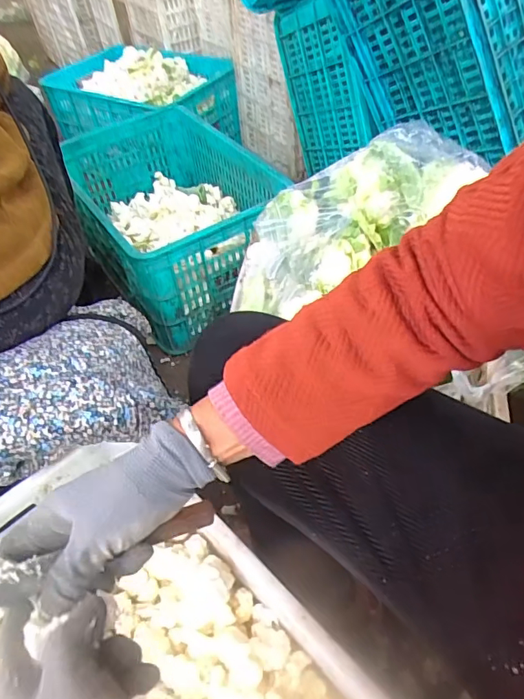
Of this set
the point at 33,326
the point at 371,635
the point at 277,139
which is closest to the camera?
the point at 371,635

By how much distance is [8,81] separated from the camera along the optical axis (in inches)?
33.08

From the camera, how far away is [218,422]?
0.330 metres

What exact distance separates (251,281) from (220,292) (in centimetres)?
31.2

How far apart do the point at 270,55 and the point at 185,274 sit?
0.719 meters

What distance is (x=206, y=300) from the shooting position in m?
1.023

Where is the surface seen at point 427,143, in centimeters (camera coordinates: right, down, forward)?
(24.6, -30.6, 73.7)

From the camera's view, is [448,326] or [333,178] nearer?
[448,326]

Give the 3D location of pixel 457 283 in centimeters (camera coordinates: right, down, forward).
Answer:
(11.0, -3.7, 27.9)

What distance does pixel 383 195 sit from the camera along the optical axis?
0.770 meters

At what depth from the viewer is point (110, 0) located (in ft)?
6.735

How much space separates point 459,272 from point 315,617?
1.137ft

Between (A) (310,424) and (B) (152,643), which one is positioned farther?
(B) (152,643)

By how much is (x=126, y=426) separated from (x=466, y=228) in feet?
1.293

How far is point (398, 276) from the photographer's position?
0.312 m

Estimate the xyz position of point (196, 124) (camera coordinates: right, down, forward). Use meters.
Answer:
(-0.159, -0.545, 1.202)

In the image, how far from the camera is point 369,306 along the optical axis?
31.2cm

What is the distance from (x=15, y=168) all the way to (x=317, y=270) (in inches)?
17.20

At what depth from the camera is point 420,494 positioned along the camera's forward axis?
1.172ft

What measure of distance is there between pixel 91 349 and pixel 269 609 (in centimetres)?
34.7

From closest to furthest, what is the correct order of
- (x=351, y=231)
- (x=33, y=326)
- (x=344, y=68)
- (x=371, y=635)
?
(x=371, y=635), (x=33, y=326), (x=351, y=231), (x=344, y=68)

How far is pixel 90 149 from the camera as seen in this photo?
1.286 metres

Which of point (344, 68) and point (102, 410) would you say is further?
point (344, 68)
